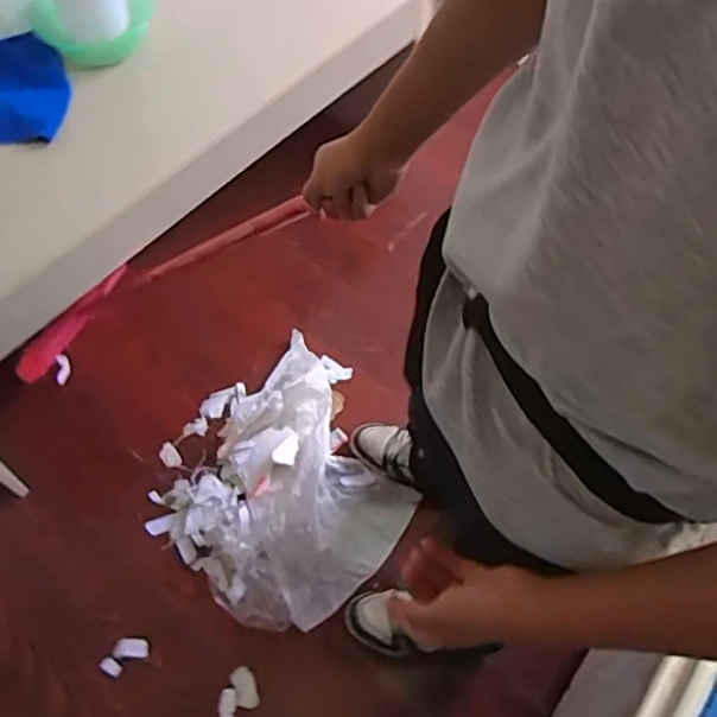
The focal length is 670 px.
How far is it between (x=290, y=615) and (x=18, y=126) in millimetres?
930

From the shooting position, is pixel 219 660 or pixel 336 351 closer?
pixel 219 660

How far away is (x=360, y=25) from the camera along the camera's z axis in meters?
1.26

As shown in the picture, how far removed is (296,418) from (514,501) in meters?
0.88

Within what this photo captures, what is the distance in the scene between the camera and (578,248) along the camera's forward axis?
27.5 centimetres

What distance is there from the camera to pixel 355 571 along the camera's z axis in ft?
3.98

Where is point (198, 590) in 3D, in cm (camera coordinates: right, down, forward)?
(-30.0, 43.6, 125.2)

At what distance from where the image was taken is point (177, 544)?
4.027 feet

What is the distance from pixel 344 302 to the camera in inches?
60.50

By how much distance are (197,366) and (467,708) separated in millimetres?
861

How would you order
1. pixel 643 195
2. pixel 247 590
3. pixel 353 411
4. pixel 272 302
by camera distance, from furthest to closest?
1. pixel 272 302
2. pixel 353 411
3. pixel 247 590
4. pixel 643 195

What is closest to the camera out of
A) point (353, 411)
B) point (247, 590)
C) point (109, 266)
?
point (109, 266)

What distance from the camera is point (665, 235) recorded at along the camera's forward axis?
0.24m

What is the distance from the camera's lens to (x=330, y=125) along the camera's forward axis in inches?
52.39

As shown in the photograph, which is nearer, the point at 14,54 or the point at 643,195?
the point at 643,195

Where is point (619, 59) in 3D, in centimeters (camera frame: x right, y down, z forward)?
(8.9, -10.2, 22.7)

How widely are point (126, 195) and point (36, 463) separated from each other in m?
0.62

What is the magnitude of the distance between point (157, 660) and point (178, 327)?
0.68m

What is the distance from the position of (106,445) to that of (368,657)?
2.205 ft

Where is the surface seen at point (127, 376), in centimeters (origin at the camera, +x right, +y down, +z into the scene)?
(-49.6, 3.9, 143.0)

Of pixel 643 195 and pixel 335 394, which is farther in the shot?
pixel 335 394

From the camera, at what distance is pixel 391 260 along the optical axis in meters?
1.57

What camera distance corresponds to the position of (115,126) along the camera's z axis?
1097mm
